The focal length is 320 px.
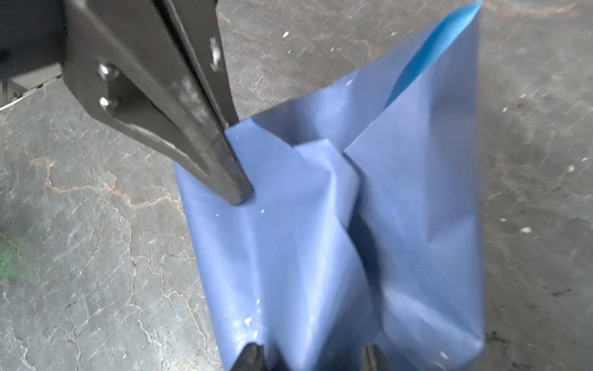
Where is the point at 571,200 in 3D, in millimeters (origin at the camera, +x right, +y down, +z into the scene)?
(216, 11, 235)

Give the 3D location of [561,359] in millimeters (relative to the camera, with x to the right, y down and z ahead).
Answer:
(169, 103, 192)

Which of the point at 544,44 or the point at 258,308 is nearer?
the point at 258,308

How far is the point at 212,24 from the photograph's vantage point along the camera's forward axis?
0.381 feet

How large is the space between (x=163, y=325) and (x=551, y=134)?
0.36m

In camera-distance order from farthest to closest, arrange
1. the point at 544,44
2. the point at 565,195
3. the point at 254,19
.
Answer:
the point at 254,19
the point at 544,44
the point at 565,195

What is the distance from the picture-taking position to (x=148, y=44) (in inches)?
4.01

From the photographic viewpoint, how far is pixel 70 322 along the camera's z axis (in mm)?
274

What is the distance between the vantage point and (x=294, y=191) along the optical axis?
104 mm

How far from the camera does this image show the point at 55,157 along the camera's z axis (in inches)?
14.76

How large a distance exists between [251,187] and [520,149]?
261 mm

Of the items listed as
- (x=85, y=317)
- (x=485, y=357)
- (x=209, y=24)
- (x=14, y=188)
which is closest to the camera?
(x=209, y=24)

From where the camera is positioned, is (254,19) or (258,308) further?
(254,19)

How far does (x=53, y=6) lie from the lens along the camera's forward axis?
94 mm

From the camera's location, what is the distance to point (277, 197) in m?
0.11

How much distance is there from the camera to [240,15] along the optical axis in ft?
1.45

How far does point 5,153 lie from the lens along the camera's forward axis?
395 mm

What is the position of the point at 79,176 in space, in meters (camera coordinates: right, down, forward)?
(-0.231, -0.010, 0.352)

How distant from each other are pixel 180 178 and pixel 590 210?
29.0 centimetres

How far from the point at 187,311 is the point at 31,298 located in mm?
149

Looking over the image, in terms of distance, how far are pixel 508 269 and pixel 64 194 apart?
1.366 feet

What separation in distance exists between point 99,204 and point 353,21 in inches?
13.64

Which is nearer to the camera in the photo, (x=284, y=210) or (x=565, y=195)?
(x=284, y=210)
